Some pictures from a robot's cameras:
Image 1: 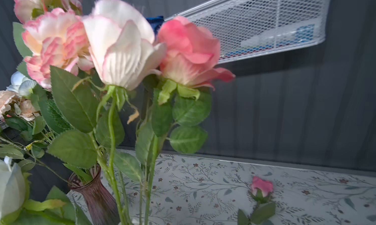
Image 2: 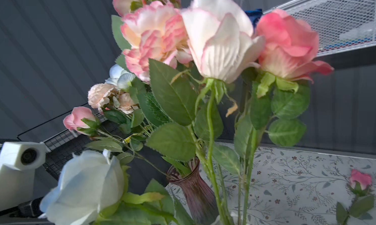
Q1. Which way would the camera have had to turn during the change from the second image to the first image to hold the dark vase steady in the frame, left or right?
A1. left

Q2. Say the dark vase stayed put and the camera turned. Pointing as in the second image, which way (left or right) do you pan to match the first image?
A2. right

